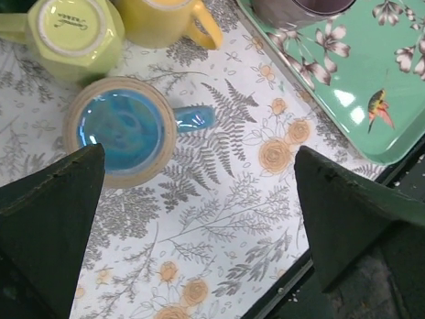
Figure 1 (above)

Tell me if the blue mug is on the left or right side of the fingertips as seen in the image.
Left.
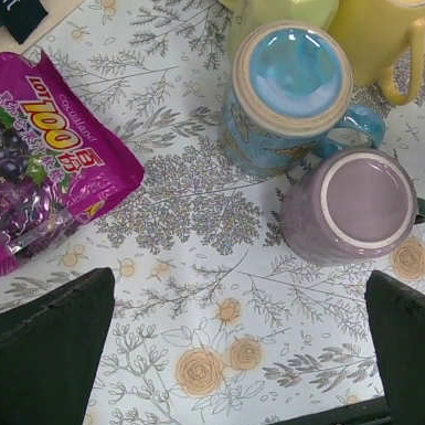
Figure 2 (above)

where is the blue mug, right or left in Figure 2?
Right.
